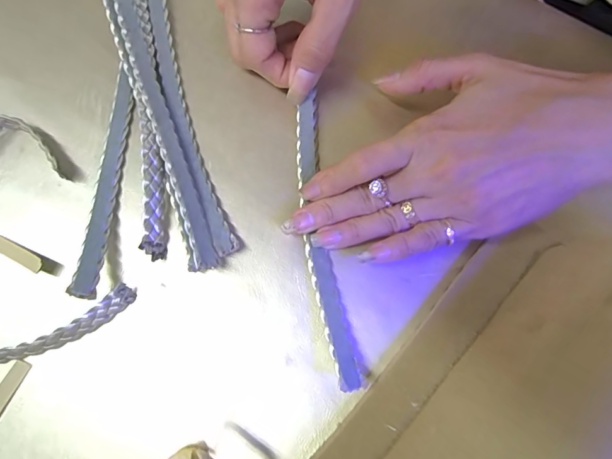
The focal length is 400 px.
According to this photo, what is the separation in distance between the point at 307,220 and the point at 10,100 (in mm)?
202

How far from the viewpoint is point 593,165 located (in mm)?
181

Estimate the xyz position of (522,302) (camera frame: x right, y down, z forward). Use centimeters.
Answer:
(10.4, 3.5, 19.1)

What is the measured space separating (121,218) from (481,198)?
19.8 cm

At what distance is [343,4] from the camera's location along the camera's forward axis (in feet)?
0.674

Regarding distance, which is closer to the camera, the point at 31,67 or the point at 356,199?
the point at 356,199

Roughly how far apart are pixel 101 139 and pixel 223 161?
0.253 ft

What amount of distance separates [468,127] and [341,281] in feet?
0.336

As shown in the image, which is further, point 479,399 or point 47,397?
point 47,397

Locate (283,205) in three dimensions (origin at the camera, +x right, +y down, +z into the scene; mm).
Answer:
(-13, -14, 233)

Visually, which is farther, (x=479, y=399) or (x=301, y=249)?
(x=301, y=249)

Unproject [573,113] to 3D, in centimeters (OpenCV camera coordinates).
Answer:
(12.0, -5.2, 17.8)

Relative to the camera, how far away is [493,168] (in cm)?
18.8

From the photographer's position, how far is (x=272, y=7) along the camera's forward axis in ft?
0.672

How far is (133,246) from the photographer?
0.237 m

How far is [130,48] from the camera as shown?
242 mm

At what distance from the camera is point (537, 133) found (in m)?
0.182

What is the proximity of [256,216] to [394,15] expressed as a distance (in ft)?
0.534

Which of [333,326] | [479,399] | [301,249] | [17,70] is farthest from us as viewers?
[17,70]

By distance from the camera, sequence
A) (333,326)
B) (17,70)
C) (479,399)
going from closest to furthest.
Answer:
(479,399), (333,326), (17,70)

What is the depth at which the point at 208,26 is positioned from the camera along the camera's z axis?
0.869 ft

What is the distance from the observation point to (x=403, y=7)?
0.870ft

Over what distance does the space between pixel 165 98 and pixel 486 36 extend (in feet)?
0.690
